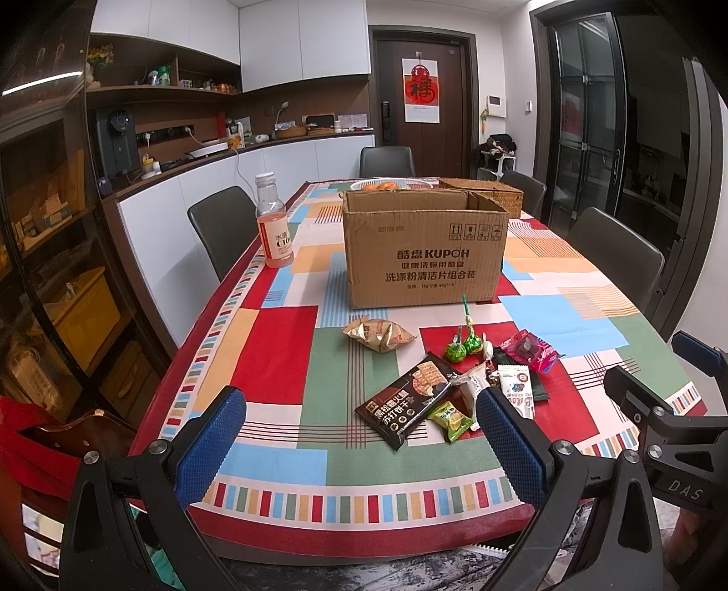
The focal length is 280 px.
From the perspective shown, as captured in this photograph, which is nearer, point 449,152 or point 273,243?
point 273,243

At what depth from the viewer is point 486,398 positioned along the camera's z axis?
3.97 inches

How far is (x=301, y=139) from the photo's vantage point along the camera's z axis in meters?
1.86

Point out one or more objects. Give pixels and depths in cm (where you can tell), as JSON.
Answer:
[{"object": "gold bag", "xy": [378, 335], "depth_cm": 33.4}, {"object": "black cracker pack", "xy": [406, 400], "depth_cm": 27.2}, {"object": "fruit bowl", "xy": [386, 185]}, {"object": "open cardboard box", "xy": [425, 252], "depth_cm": 36.3}, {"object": "pink drink bottle", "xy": [275, 222], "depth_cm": 50.4}]

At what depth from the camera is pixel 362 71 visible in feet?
5.00

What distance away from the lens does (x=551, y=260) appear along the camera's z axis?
53.8cm

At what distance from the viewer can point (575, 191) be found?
137.5 centimetres

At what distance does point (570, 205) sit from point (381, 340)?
2.02 metres

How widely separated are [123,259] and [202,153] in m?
0.82

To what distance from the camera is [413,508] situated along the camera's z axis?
193 mm

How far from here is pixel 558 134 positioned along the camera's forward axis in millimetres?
1350

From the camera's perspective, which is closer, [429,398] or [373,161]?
[429,398]

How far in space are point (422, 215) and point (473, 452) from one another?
0.28 m

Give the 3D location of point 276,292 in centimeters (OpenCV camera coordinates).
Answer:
(-14.9, -3.0, 48.0)

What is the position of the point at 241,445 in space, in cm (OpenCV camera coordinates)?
(-12.4, 14.2, 24.9)

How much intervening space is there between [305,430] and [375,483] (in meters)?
0.09

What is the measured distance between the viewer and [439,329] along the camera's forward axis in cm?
37.9

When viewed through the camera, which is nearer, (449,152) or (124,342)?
(124,342)
